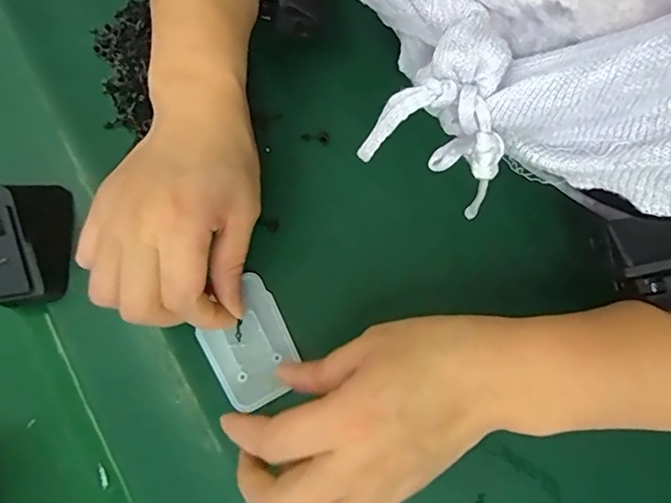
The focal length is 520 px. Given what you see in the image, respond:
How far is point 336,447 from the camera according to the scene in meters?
0.22

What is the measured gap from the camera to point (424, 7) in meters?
0.19

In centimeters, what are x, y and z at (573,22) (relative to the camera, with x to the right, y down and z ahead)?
(7.9, -7.6, 16.8)

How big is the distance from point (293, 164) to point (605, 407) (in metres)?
0.21

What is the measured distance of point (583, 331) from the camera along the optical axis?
9.06 inches

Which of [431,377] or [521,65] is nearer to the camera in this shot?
[521,65]

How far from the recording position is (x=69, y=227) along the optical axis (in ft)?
1.03

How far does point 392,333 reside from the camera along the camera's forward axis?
0.25m

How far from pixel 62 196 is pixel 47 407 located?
4.70 inches

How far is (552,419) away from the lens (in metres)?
0.23

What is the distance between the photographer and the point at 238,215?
268mm

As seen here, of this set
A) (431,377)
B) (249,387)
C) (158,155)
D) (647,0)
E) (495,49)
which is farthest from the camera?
(249,387)

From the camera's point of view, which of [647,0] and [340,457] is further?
[340,457]

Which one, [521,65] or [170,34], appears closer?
[521,65]

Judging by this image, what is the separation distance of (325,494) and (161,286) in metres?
0.12

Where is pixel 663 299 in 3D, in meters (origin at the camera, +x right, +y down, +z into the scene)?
(0.153, 0.022, 0.241)

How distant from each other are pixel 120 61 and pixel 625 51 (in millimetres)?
302

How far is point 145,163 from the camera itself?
25.6 centimetres

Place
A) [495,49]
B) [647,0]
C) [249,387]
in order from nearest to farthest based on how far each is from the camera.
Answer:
[647,0]
[495,49]
[249,387]

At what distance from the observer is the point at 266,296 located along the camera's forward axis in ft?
0.99

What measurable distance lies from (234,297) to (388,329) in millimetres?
85

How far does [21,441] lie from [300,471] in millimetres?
168

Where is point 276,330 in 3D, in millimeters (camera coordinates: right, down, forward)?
(-32, 44, 297)
